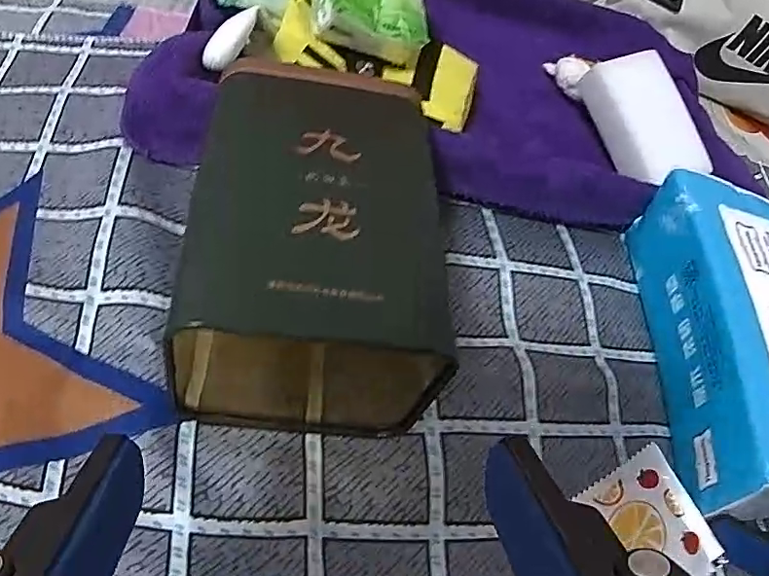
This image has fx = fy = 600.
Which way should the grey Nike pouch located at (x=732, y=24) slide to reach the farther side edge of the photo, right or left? Left
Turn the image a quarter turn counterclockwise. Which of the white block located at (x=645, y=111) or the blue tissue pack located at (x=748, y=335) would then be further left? The white block
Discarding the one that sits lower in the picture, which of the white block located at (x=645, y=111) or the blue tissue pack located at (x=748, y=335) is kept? The white block
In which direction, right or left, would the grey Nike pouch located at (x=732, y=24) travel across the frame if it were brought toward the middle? Left
